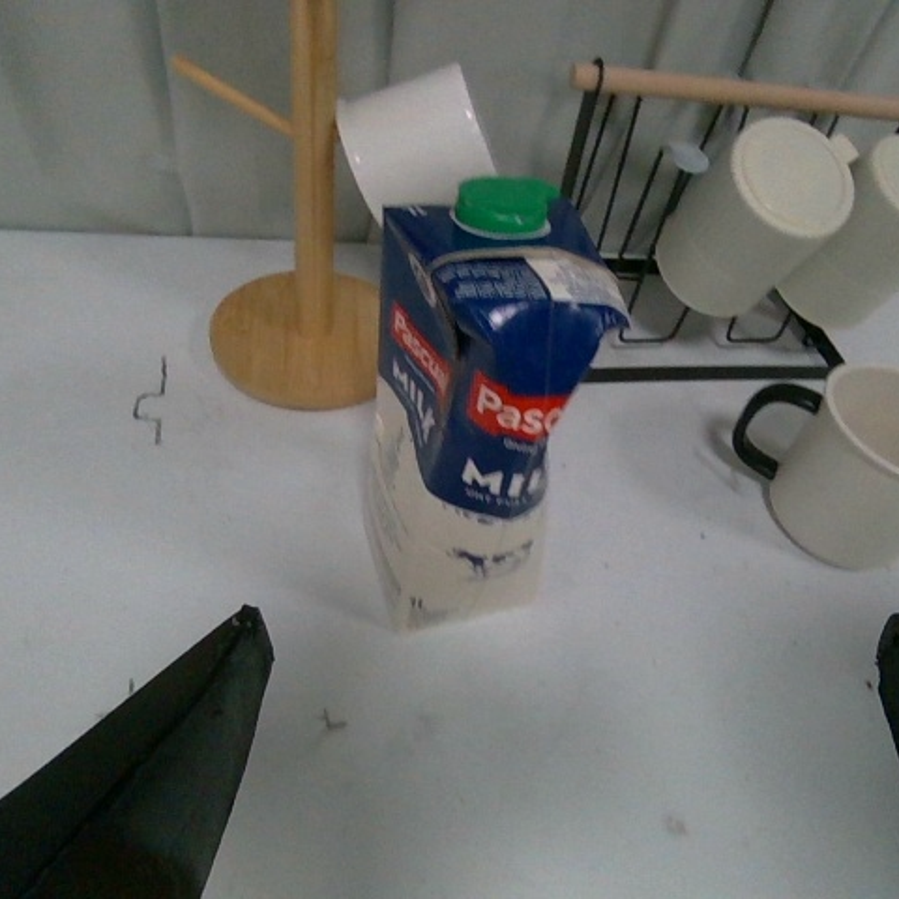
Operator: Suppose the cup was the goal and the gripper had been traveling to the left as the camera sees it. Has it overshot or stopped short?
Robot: overshot
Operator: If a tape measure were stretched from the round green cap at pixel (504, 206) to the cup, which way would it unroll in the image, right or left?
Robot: right
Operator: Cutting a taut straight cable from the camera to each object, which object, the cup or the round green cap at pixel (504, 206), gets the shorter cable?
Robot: the round green cap
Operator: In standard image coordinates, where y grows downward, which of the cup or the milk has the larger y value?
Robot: the cup
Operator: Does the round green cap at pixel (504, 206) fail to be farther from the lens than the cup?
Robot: yes
